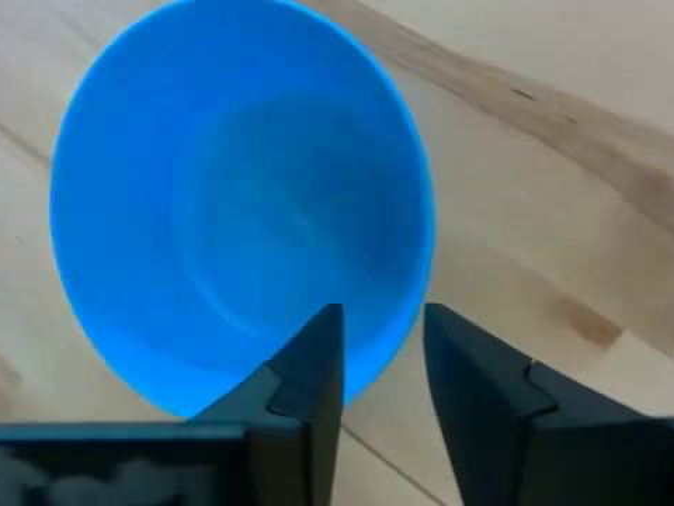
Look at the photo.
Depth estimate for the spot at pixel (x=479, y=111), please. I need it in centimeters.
Roughly 14.4 cm.

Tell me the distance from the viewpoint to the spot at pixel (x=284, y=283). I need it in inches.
Its depth is about 6.6 in.

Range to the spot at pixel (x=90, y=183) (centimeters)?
I'd say 14.1 cm.

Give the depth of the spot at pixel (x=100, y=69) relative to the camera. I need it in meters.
Its depth is about 0.128 m.

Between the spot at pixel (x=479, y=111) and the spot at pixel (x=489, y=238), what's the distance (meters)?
Approximately 0.041 m.

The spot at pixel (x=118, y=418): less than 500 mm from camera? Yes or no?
Yes.

